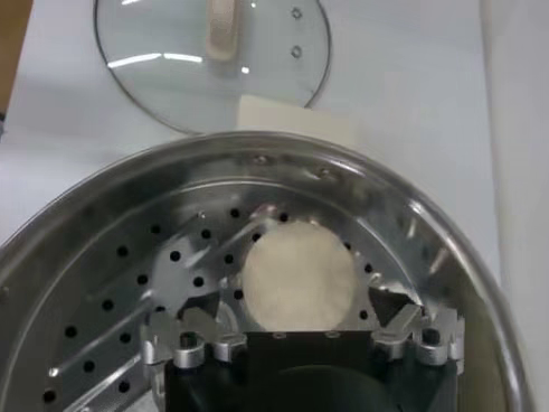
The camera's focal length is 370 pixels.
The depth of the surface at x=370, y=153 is 18.3 inches.
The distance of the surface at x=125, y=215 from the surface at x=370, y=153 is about 12.7 inches.
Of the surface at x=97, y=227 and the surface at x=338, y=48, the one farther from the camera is the surface at x=338, y=48.
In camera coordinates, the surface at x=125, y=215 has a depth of 9.3 inches.
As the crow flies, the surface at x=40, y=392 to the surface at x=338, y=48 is 18.8 inches.
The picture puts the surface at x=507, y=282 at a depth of 18.3 inches.
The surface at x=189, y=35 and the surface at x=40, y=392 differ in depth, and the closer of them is the surface at x=40, y=392.
